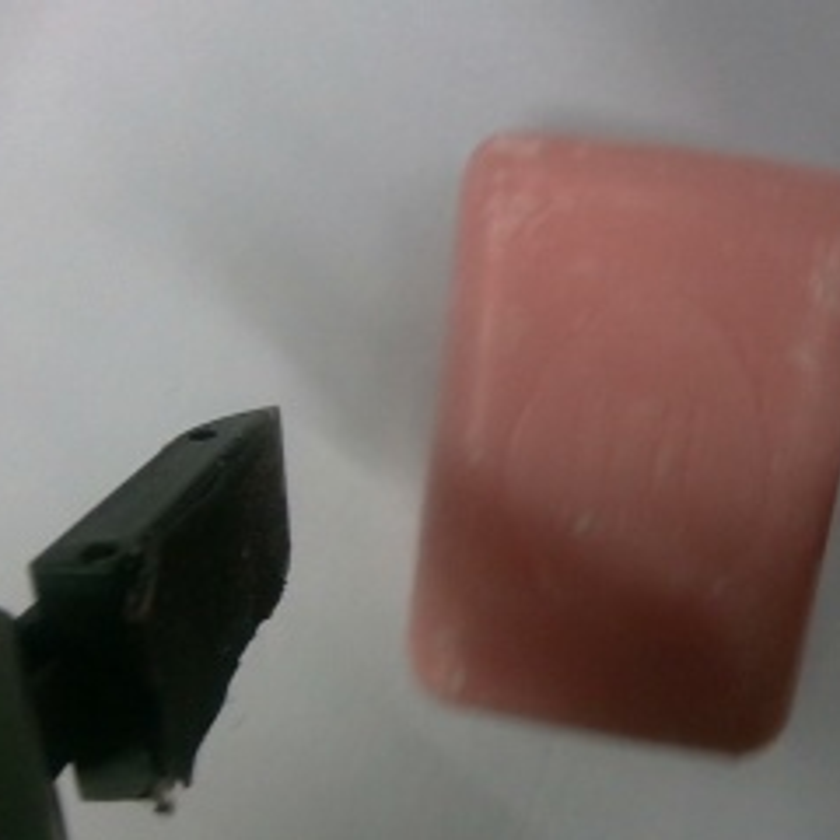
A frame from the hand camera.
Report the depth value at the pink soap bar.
Approx. 9 centimeters.
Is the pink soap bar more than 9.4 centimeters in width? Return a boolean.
False
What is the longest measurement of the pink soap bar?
Approx. 7 centimeters.
